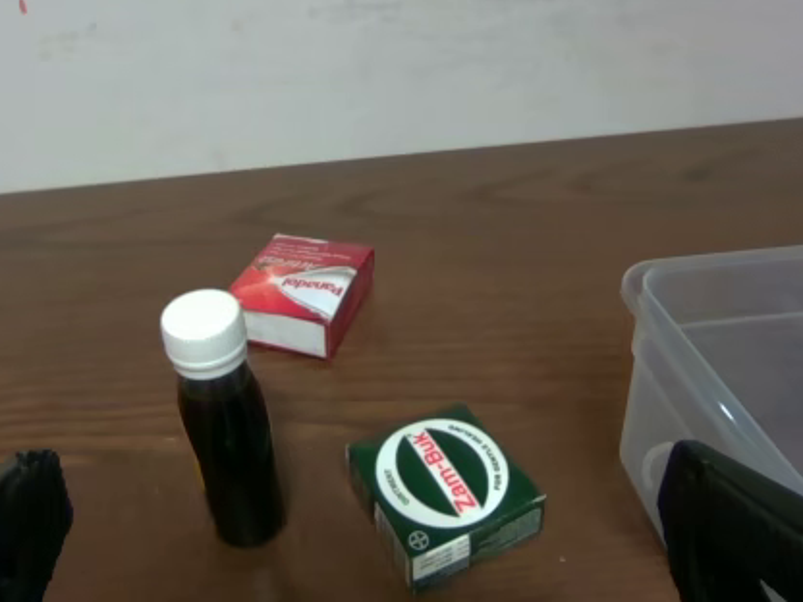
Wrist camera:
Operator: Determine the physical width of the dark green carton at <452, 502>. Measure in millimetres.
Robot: Looks like 62mm.
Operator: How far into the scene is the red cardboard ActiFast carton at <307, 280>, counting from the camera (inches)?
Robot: It's about 14.9in away.
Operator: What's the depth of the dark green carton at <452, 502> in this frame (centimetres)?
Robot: Maybe 25.0cm.
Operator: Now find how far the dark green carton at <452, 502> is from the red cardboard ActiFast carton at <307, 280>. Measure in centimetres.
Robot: That's roughly 16.7cm.
